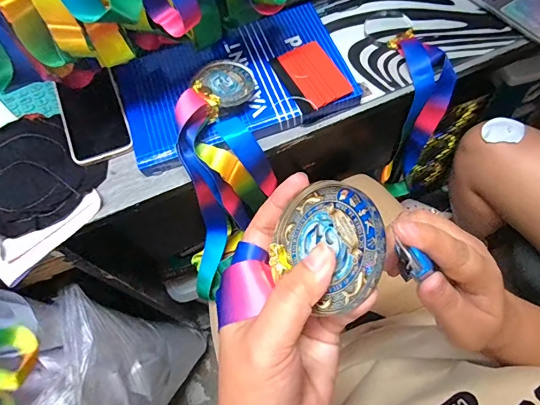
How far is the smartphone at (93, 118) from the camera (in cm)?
49.3
